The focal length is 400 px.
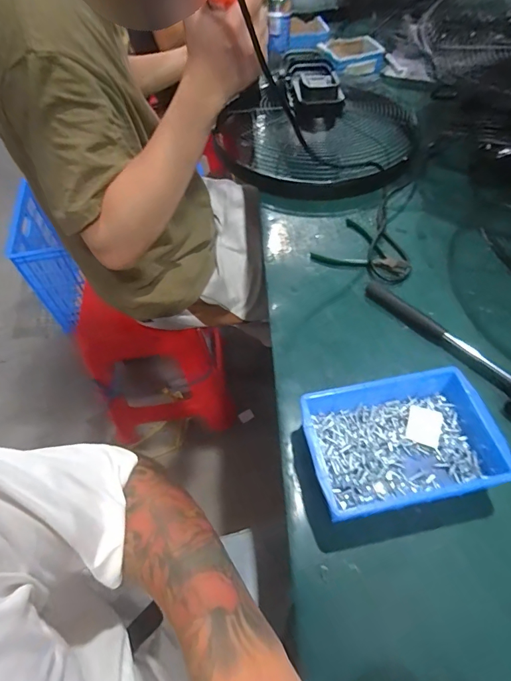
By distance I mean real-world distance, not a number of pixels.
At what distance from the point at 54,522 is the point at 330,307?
459 millimetres

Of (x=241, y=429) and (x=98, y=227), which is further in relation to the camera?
(x=241, y=429)

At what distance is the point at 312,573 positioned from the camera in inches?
16.27

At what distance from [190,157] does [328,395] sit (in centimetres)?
36.7

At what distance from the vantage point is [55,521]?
0.925ft

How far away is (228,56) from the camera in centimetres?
48.0

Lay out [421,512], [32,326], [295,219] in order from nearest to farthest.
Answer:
[421,512] < [295,219] < [32,326]

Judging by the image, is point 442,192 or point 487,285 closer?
point 487,285

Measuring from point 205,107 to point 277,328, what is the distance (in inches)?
12.12

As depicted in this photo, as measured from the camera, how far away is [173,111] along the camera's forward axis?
0.53 meters

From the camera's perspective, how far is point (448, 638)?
37.4 centimetres

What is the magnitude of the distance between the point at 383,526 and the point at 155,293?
62.0 centimetres

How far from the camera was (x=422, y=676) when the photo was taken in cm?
36.0

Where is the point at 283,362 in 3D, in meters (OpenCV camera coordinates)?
(0.039, 0.031, 0.559)

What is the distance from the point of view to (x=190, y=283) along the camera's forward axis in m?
0.87

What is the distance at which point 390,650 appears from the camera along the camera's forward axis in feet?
1.23

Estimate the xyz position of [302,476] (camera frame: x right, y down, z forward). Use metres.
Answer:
(0.055, 0.157, 0.465)

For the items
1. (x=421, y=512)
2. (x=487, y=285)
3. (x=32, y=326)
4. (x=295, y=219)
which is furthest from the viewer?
(x=32, y=326)

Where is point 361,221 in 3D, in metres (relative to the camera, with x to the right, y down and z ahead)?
(0.196, -0.221, 0.750)

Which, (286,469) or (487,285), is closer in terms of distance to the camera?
(286,469)

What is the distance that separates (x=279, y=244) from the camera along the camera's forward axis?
715 mm

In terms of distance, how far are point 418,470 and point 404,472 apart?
0.65 inches

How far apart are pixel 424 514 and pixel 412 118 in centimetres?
82.5
